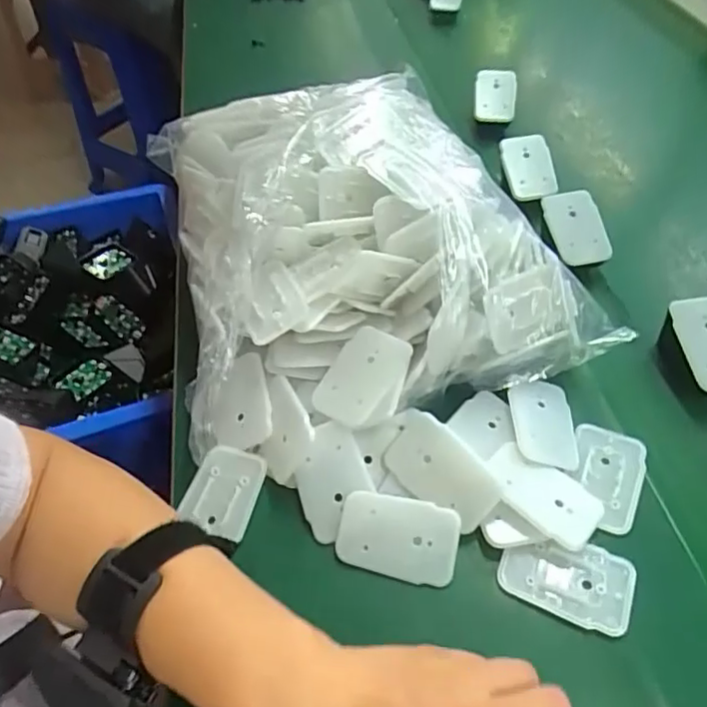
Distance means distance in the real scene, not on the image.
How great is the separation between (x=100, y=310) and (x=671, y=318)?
58.2 centimetres

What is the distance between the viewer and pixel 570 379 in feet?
1.316

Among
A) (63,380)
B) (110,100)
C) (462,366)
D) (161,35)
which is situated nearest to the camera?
(462,366)

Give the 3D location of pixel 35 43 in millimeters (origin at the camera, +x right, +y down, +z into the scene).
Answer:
(-898, -875, 1667)

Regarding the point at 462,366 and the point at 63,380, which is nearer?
the point at 462,366

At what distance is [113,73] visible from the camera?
1.254 meters

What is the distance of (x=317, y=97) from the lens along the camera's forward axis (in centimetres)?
45.3

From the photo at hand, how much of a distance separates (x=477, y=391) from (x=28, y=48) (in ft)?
5.974

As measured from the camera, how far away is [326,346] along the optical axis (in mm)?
402

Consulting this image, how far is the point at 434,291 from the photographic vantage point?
39.7cm

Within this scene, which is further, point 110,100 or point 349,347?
point 110,100

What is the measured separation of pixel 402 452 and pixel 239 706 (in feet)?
0.557

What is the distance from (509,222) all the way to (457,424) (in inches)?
5.74

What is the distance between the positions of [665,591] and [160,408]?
17.01 inches

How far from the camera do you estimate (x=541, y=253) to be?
392 millimetres

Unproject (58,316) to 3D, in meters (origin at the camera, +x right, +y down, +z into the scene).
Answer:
(-0.326, -0.041, 0.653)

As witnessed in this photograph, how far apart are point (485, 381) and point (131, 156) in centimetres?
122.7

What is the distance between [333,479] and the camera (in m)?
0.366

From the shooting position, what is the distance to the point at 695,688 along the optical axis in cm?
29.2

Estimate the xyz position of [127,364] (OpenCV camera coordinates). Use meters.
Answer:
(-0.249, 0.013, 0.651)

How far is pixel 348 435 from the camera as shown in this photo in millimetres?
370

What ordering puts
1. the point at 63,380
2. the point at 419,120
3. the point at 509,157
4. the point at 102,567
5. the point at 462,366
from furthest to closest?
the point at 63,380
the point at 509,157
the point at 419,120
the point at 462,366
the point at 102,567

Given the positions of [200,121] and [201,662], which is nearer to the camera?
[201,662]
